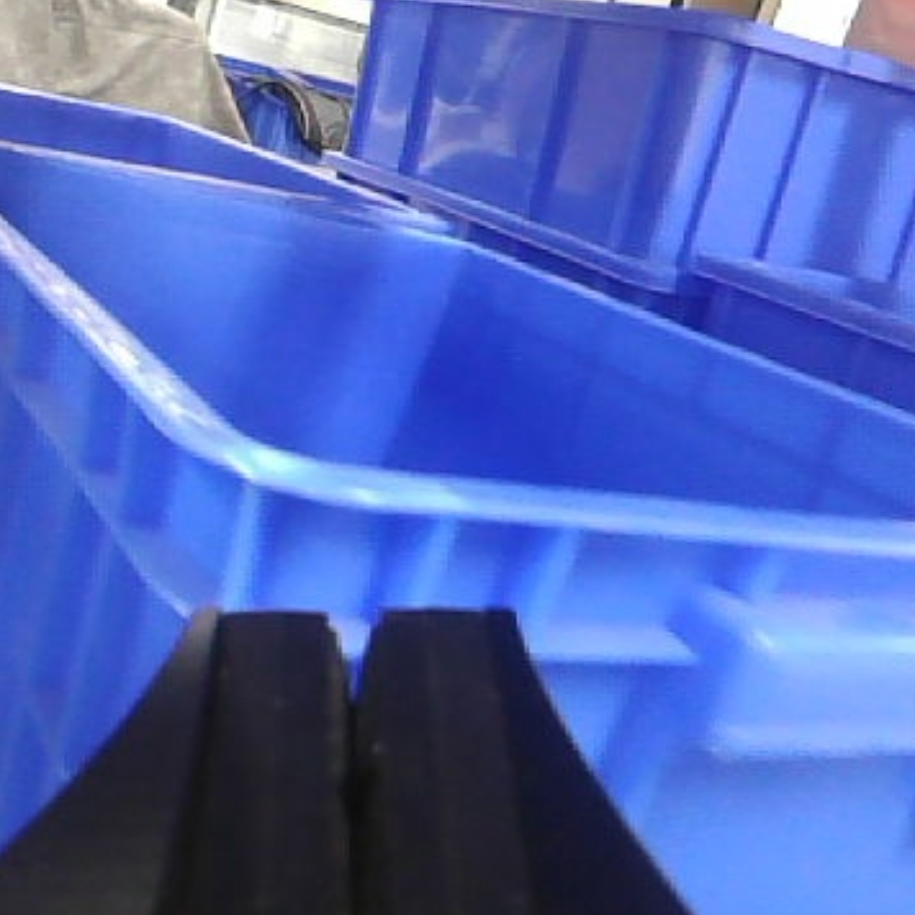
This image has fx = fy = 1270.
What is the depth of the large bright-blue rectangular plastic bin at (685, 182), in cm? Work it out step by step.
Real span ≈ 16.9 cm
Edges: (668, 284), (714, 13)
Span in the image = √((714 − 668)² + (284 − 13)²) = 275 px
Depth = focal length × real span / span in the image = 1270 × 16.9 / 275 = 78.0 cm
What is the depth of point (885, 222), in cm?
90.2
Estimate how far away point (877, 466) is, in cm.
43.7
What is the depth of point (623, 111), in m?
0.842
